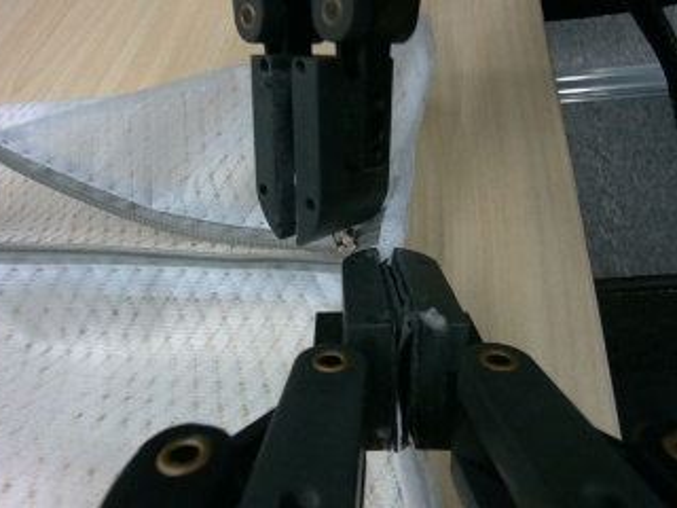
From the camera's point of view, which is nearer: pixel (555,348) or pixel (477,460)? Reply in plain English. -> Looks like pixel (477,460).
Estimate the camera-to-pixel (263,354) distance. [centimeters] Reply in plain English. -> 11.7 centimetres or so.
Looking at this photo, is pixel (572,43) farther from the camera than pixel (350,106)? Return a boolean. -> true
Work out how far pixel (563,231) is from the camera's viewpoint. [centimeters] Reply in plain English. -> Depth: 13.1 centimetres.
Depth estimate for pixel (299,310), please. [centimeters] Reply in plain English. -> It's roughly 12.4 centimetres from the lens.
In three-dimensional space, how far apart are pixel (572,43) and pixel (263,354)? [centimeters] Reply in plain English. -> About 131.3 centimetres, straight-line.
